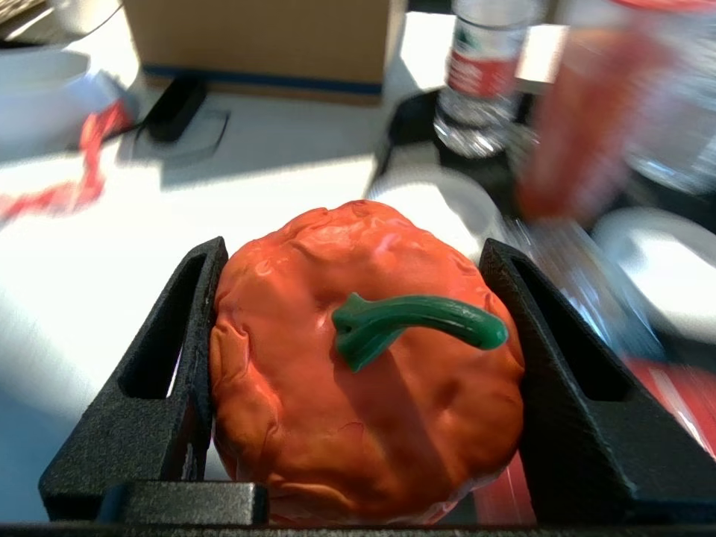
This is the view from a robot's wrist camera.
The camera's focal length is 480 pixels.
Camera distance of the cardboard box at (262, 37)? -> 48.6 cm
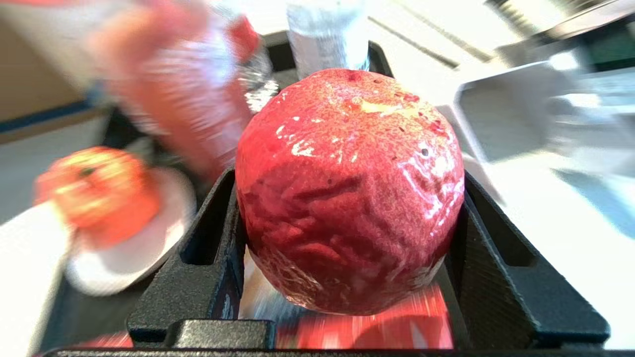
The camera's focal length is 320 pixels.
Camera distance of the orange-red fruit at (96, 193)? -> 24.0 cm
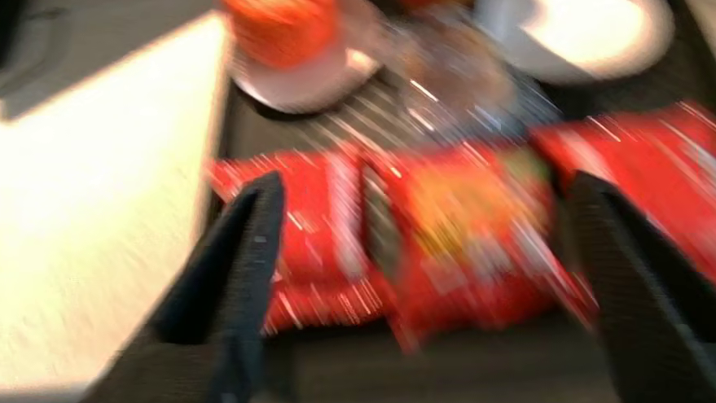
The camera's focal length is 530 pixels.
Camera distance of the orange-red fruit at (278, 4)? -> 33.5 cm
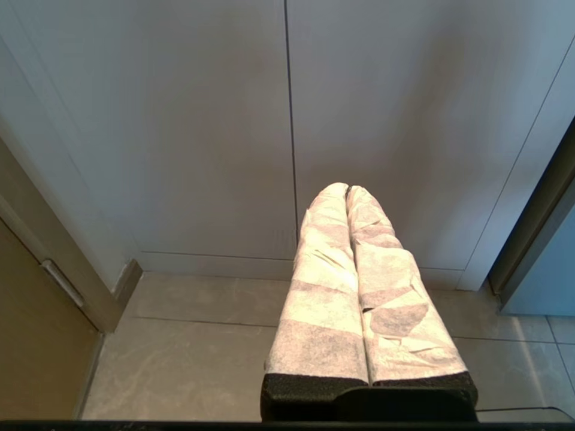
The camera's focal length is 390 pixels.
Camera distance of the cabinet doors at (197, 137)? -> 79.9 cm
